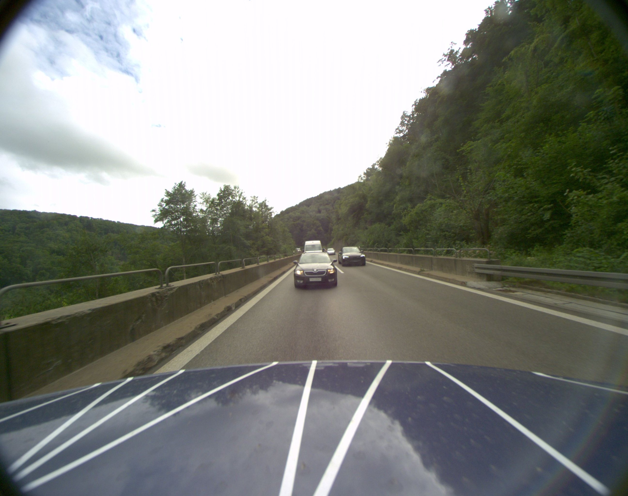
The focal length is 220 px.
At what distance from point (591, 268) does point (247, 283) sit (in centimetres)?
1143

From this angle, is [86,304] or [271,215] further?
[271,215]

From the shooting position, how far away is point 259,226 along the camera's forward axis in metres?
59.1

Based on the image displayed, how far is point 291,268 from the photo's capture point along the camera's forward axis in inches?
762

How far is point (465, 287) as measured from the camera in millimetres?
7742

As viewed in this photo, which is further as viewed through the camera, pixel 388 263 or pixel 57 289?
pixel 57 289

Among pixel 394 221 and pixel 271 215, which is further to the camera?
pixel 271 215

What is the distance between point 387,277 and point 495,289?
4.76 metres

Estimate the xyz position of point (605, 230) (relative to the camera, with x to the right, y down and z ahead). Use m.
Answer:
(8.91, -0.61, 6.77)

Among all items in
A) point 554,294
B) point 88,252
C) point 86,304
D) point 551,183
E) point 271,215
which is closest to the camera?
point 554,294

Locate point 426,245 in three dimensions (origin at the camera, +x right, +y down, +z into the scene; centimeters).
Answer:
(1020, -43, 2028)

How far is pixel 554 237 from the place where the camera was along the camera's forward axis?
9.26m

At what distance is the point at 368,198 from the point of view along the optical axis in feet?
160

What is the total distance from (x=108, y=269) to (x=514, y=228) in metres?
69.9

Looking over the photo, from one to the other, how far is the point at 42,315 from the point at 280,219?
5915cm

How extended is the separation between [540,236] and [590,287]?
616cm

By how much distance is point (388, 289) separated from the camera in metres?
8.51

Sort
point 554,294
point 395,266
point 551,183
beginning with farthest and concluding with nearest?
point 395,266
point 551,183
point 554,294

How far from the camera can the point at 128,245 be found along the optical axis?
135 ft

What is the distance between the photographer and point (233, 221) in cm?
5055

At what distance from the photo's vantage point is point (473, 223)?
14.2 metres

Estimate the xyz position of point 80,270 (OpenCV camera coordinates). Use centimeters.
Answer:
(-4398, 383, 4139)

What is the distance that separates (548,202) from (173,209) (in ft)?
167
